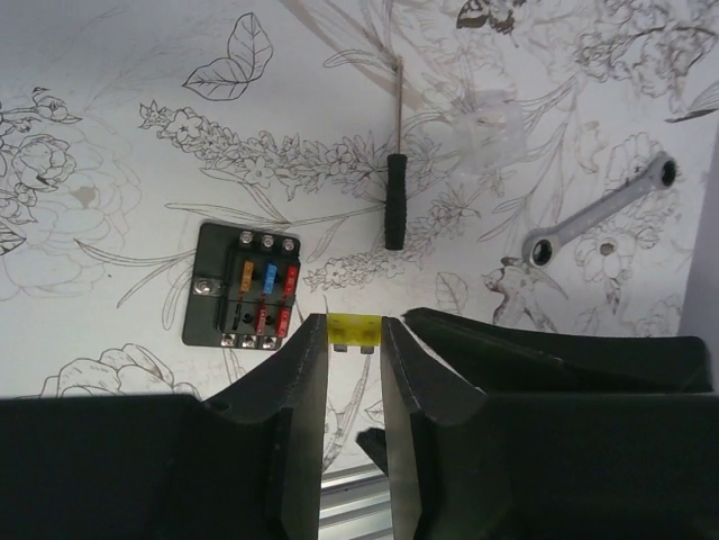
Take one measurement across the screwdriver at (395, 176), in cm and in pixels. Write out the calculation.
Actual span ≈ 14.6 cm
Edge pixels: (394, 250), (398, 58)
Span in pixels = √((398 − 394)² + (250 − 58)²) = 192 px
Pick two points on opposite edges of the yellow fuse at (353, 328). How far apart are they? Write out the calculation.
Actual span ≈ 1.1 cm
Edge pixels: (352, 346), (354, 314)
Span in pixels = √((354 − 352)² + (346 − 314)²) = 32 px
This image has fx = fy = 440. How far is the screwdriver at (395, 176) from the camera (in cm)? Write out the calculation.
Depth = focal length × actual span / span in pixels = 440 × 14.6 / 192 = 33.5 cm
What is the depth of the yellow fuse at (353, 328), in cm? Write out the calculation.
Depth = focal length × actual span / span in pixels = 440 × 1.1 / 32 = 15.1 cm
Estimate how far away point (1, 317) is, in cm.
25.6
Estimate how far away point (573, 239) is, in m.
0.445
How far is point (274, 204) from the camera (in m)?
0.313
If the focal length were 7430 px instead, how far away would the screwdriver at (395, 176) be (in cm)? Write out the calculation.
Depth = focal length × actual span / span in pixels = 7430 × 14.6 / 192 = 565.0 cm
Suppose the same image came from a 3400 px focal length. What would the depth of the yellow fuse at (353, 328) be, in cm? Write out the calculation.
Depth = focal length × actual span / span in pixels = 3400 × 1.1 / 32 = 116.9 cm
